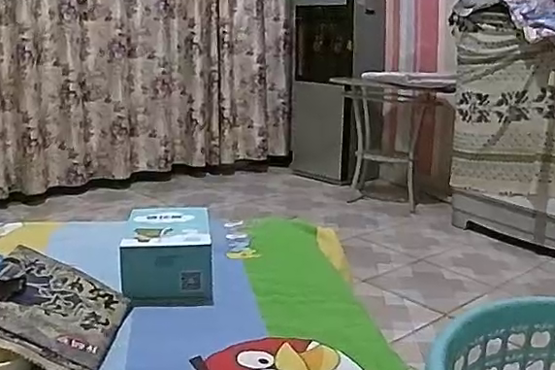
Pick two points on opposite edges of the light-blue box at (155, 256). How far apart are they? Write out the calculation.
Actual size ≈ 7.2 cm
Edges: (118, 258), (212, 255)
Size in pixels = √((212 - 118)² + (258 - 255)²) = 94 px
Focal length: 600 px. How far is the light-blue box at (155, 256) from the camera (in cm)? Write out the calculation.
Depth = focal length × actual size / size in pixels = 600 × 7.2 / 94 = 46.0 cm
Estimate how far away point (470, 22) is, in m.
1.971
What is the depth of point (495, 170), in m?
2.030
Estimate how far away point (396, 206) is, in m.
2.530
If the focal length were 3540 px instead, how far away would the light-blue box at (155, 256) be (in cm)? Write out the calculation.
Depth = focal length × actual size / size in pixels = 3540 × 7.2 / 94 = 271.1 cm
